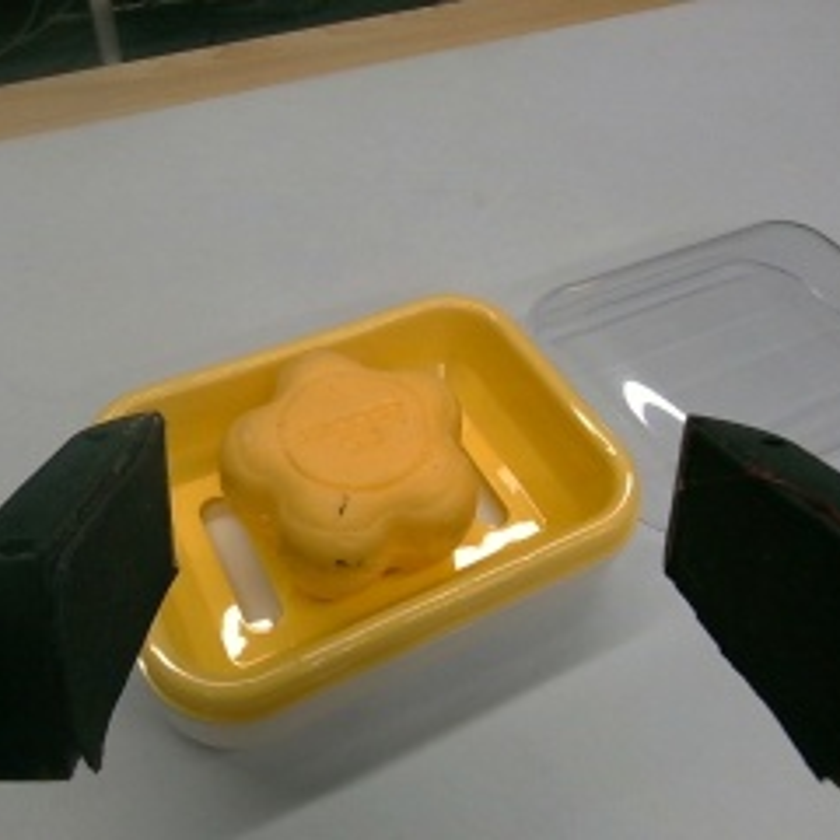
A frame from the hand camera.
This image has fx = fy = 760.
- For grasp planning: is the width of the flower-shaped yellow soap bar more than 6 inches? Answer yes or no.
- No
- To bring the yellow dish at pixel (565, 470) to the flower-shaped yellow soap bar, is the motion to the right or to the left in the image?
- Left
